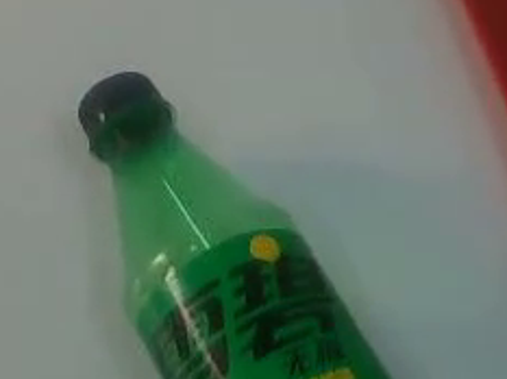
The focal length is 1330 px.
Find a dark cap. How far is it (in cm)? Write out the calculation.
Location: (122, 112)
Edge pixels: (83, 130), (161, 96)
Span in the image = sqrt((161 - 83)^2 + (130 - 96)^2) = 85 px
Physical span: about 2.9 cm
Distance from the camera = focal length * physical span / span in the image = 1330 * 2.9 / 85 = 45.4 cm
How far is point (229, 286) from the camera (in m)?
0.398
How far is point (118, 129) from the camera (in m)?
0.447
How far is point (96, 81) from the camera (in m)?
0.494
